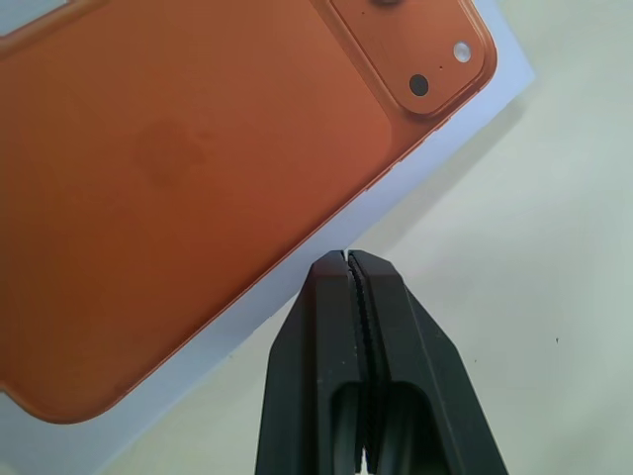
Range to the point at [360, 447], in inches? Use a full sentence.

The point at [360, 447] appears at a camera distance of 2.5 inches.

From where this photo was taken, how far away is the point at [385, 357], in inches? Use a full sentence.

The point at [385, 357] is at a depth of 2.4 inches.

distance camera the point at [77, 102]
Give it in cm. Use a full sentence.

The camera is separated from the point at [77, 102] by 8.7 centimetres.

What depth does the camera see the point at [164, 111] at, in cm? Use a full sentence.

The range from the camera to the point at [164, 111] is 9.3 centimetres.

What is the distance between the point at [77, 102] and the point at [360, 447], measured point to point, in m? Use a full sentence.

The real-world distance between the point at [77, 102] and the point at [360, 447] is approximately 0.092 metres.

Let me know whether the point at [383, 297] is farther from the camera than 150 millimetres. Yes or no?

no

